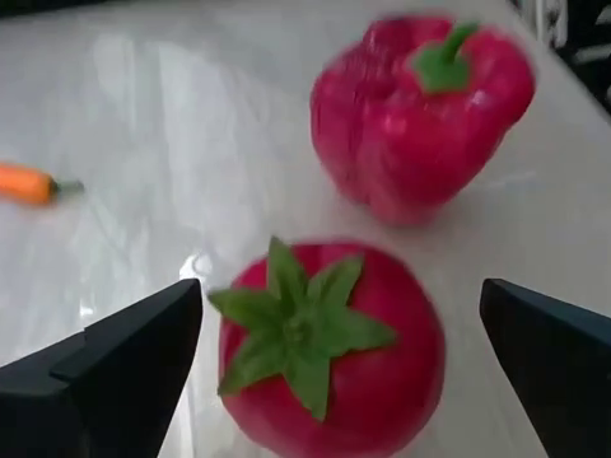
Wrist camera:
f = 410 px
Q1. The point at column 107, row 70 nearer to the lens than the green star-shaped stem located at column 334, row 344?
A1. no

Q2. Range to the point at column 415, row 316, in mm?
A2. Roughly 102 mm from the viewpoint.

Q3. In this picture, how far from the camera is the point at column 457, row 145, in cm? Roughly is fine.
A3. Roughly 12 cm from the viewpoint.

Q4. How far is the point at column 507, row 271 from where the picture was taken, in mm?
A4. Depth: 170 mm.

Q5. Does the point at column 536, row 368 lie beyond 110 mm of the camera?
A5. no

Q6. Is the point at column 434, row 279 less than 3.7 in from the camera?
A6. no

